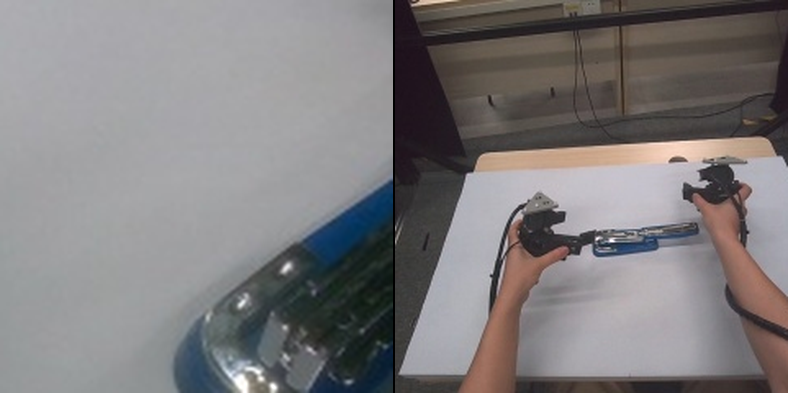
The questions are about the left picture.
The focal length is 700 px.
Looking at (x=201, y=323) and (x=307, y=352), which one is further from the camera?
(x=201, y=323)

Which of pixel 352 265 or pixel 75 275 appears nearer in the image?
pixel 352 265

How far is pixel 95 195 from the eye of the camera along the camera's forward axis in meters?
0.218

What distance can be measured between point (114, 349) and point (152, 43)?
0.138m

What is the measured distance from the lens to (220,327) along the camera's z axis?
6.74 inches

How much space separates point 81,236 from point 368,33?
16.8cm

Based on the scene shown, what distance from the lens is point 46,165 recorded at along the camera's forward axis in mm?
223

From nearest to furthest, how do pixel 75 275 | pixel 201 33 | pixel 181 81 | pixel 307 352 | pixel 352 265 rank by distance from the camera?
1. pixel 307 352
2. pixel 352 265
3. pixel 75 275
4. pixel 181 81
5. pixel 201 33

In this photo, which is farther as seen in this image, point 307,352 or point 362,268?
point 362,268

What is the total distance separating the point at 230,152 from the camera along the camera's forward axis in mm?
241

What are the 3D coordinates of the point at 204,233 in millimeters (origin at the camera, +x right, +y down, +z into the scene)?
(3, 11, 214)

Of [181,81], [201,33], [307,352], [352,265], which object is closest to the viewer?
[307,352]

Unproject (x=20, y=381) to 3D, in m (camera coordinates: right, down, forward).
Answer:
(-0.043, 0.046, 0.172)

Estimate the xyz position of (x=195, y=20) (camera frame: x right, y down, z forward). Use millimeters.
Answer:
(0, -72, 291)

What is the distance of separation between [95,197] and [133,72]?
6.5 centimetres

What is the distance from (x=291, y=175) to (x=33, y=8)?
0.125 meters

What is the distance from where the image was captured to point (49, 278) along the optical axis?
194 millimetres

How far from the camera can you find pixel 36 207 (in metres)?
0.211

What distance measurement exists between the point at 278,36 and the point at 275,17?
0.014 m

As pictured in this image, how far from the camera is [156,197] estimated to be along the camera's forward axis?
0.221 metres

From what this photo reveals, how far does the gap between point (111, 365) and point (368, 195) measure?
0.097m

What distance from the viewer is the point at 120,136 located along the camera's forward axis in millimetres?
238

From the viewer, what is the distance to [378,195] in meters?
0.221
